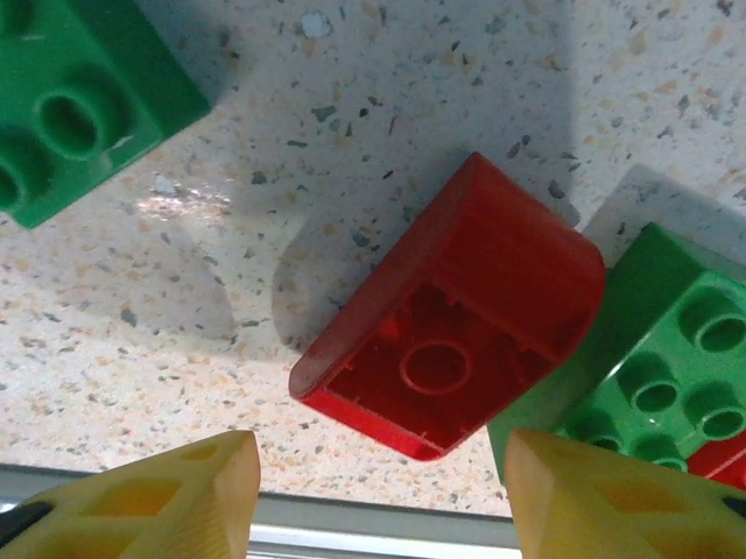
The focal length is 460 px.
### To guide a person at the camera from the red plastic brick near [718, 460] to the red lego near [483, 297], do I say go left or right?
left

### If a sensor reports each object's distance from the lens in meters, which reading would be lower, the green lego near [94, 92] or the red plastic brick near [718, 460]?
the green lego

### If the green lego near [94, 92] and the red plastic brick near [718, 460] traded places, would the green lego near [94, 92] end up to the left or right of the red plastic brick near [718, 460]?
right

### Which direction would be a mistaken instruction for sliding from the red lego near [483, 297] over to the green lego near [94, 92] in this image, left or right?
right

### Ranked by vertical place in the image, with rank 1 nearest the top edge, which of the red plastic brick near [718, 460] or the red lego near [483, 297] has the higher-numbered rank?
the red plastic brick

